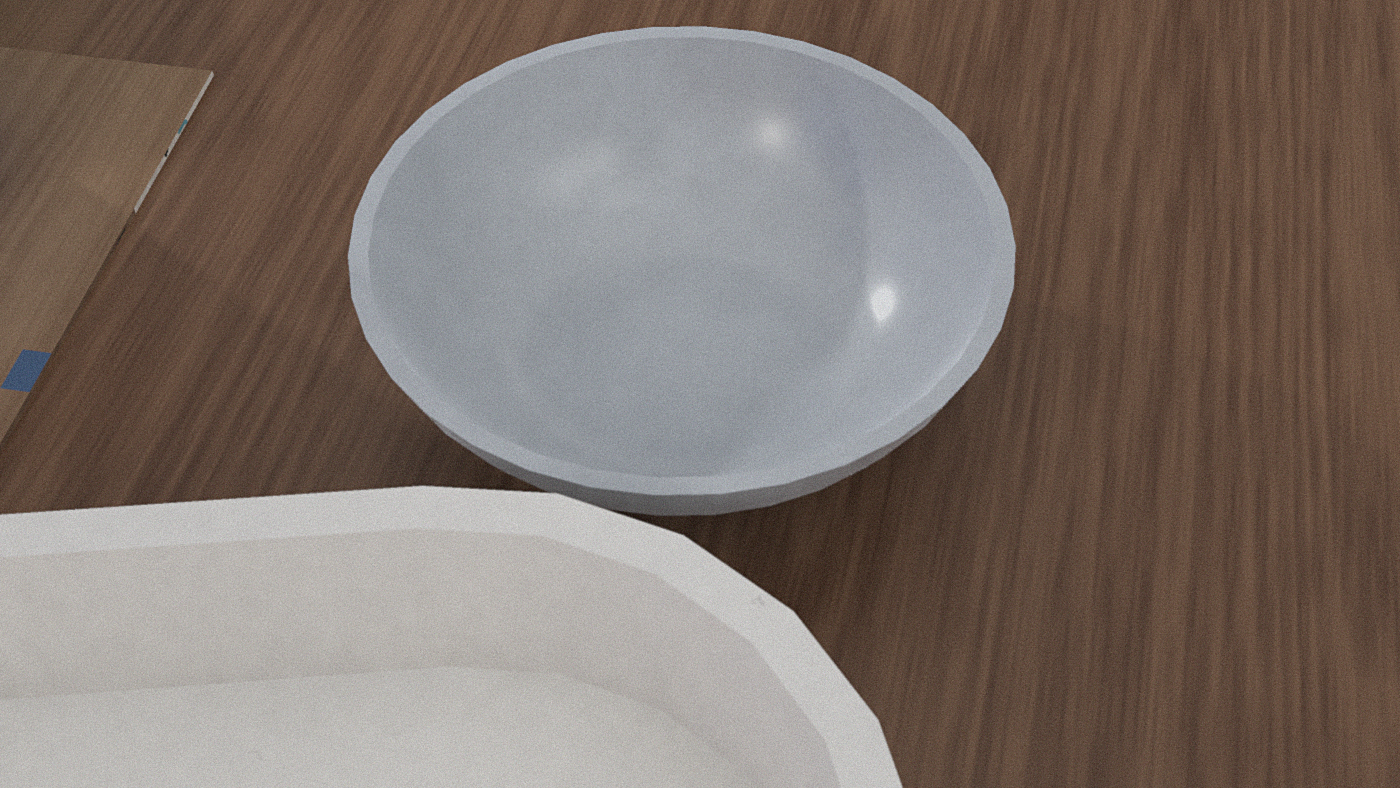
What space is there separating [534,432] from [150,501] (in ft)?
0.200

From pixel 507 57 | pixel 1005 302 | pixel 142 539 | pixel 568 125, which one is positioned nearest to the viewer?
pixel 142 539

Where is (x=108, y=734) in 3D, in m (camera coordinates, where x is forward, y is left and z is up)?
(0.228, 0.081, -0.047)

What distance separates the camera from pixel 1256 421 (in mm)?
270

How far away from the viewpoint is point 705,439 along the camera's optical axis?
262mm

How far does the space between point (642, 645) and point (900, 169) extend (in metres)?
0.101

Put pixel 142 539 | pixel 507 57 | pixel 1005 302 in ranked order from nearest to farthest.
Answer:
pixel 142 539
pixel 1005 302
pixel 507 57

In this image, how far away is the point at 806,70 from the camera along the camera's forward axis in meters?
0.284

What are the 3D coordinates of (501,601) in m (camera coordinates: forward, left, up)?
(0.221, 0.026, -0.028)

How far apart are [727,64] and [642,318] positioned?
47 mm

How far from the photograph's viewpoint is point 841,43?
1.096 ft

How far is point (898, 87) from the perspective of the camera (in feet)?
0.910

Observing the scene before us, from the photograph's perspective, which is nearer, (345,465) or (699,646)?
(699,646)

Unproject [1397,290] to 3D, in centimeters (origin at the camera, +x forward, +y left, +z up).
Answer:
(28.9, -12.2, 1.8)

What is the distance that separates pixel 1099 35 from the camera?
0.336 m

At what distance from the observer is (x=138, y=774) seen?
0.224 meters

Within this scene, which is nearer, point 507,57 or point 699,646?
point 699,646

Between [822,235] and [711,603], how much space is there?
101mm

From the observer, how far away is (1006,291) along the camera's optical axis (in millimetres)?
247

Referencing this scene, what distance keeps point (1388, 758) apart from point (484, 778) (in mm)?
125

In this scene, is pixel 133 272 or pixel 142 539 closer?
pixel 142 539

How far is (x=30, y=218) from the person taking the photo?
29.9 cm

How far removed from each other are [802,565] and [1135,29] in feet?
0.494
